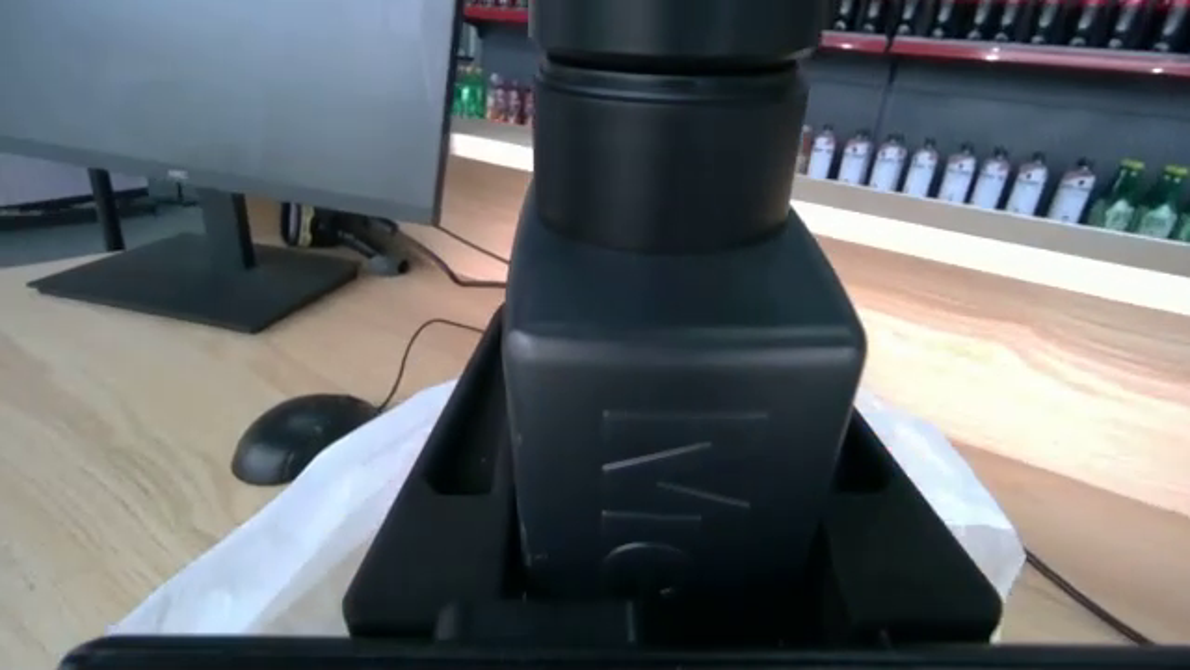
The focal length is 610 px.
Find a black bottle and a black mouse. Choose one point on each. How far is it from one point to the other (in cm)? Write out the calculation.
Black bottle: at (1172, 34), depth ~ 136.4 cm
Black mouse: at (307, 421), depth ~ 35.1 cm
Offset across the image ~ 165.7 cm
Depth offset = 136.4 - 35.1 = 101.3 cm
Straight-line distance = sqrt(offset across the image**2 + depth offset**2) = sqrt(165.7**2 + 101.3**2) = 194.2 cm
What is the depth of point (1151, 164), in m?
1.572
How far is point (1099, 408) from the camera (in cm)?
40.4
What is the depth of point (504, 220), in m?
0.619
